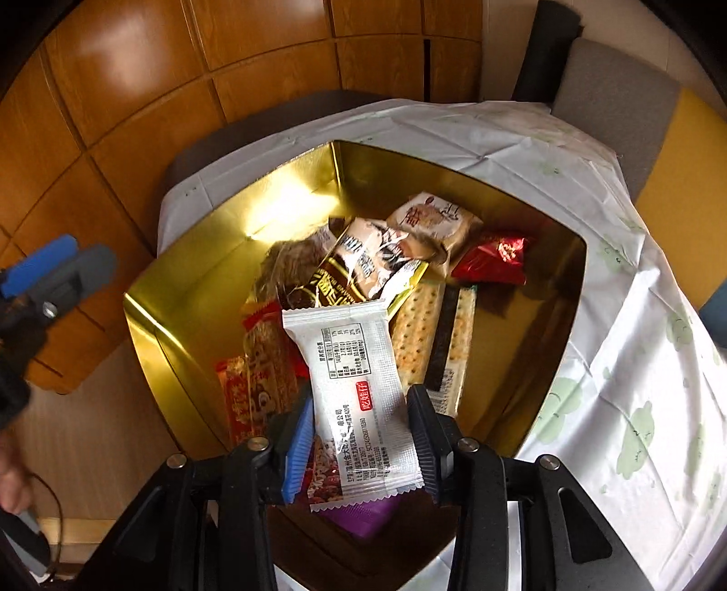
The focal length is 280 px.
closest between point (x=380, y=347) and point (x=555, y=397) ... point (x=380, y=347)
closest between point (x=361, y=203) and point (x=286, y=433) ... point (x=286, y=433)
closest between point (x=338, y=173) and point (x=492, y=132) ... point (x=338, y=173)
point (x=291, y=331) range from camera ... 122 mm
dist point (x=555, y=397) to point (x=492, y=132) ... 409 mm
